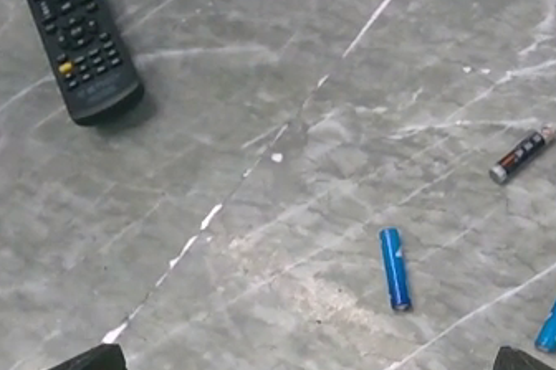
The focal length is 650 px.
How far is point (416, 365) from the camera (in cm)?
32.7
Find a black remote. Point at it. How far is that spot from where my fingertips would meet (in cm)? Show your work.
Where the fingertips would meet: pixel (304, 363), depth: about 14.9 cm
Black remote: pixel (101, 86), depth: about 38.4 cm
Ahead = object depth - fingertip depth = 38.4 - 14.9 = 23.5 cm
Right of the fingertips: about -12.9 cm
Down from the fingertips: about -13.4 cm
Total distance = sqrt(ahead^2 + right^2 + down^2) = sqrt(23.5^2 + (-12.9)^2 + (-13.4)^2) = 30.0 cm
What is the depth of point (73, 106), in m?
0.384
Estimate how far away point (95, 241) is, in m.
0.380
